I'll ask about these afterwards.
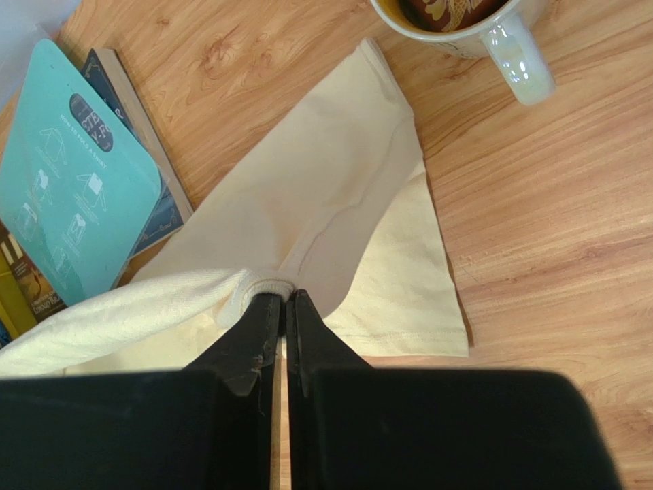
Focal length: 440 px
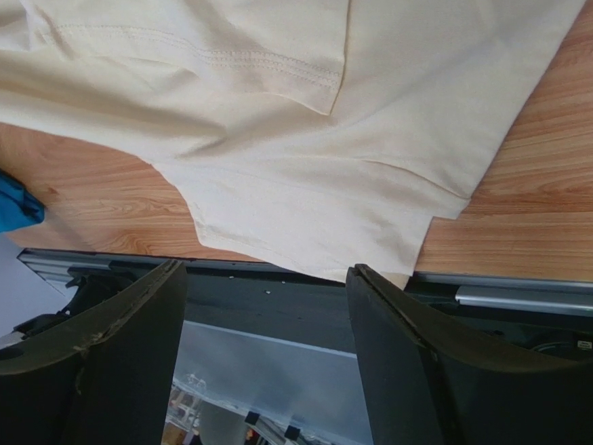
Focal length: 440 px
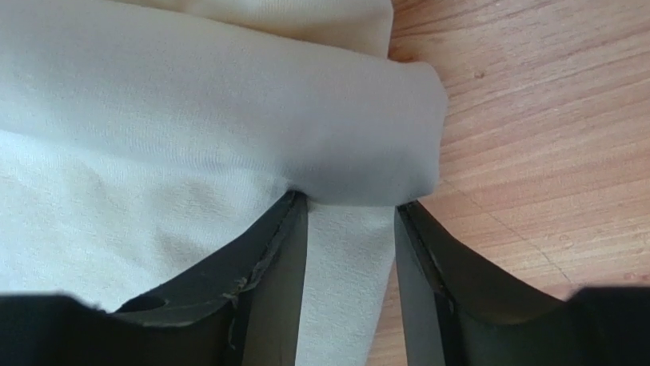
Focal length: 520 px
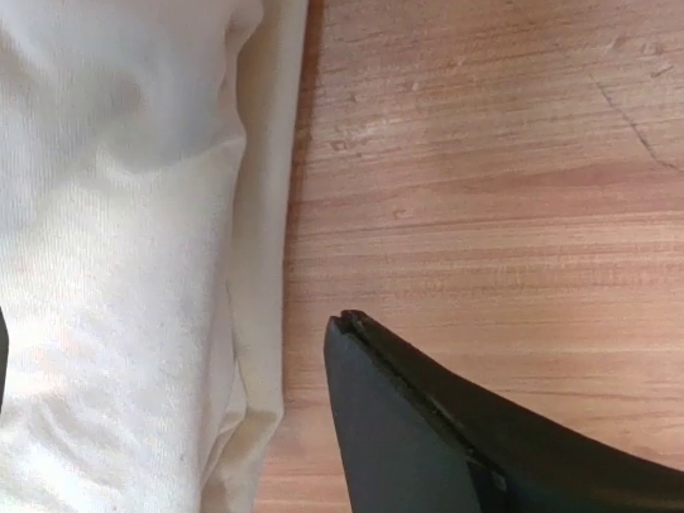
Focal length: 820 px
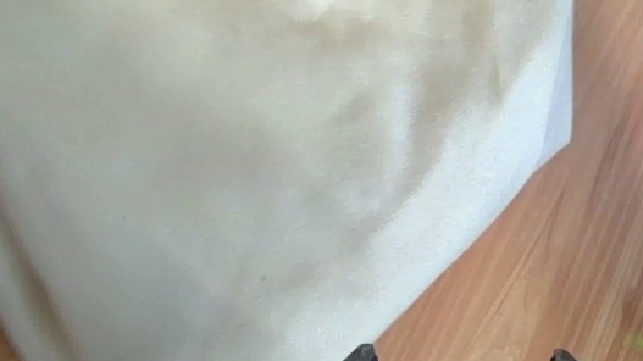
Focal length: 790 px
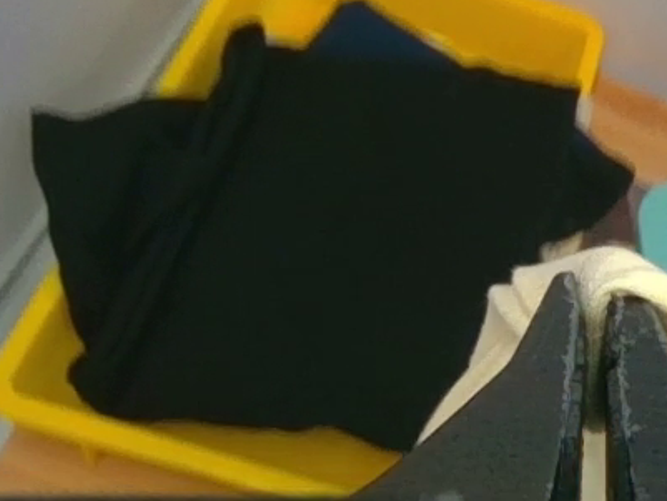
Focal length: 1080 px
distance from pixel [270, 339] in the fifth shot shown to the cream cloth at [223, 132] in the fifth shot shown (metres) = 0.051
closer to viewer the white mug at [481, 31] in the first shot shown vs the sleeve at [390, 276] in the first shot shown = white mug
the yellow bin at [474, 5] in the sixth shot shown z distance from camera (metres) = 0.737
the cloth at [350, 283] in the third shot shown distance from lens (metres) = 0.160
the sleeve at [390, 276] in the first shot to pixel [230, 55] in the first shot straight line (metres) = 0.256
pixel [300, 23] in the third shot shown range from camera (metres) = 0.133
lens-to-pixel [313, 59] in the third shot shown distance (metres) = 0.126
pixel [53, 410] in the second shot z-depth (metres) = 0.059
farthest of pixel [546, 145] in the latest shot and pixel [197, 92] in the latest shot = pixel [197, 92] in the latest shot
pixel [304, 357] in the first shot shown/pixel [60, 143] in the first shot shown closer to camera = pixel [304, 357] in the first shot shown
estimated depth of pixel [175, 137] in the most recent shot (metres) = 0.635
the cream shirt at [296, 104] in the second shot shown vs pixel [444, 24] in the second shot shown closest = pixel [444, 24] in the second shot shown
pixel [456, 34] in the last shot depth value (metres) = 0.766
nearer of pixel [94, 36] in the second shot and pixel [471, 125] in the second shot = pixel [471, 125] in the second shot
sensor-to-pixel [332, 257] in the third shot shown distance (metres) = 0.156
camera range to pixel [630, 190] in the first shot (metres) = 0.313
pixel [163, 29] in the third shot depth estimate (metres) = 0.125
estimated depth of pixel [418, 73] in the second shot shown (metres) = 0.202
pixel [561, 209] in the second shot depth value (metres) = 0.229
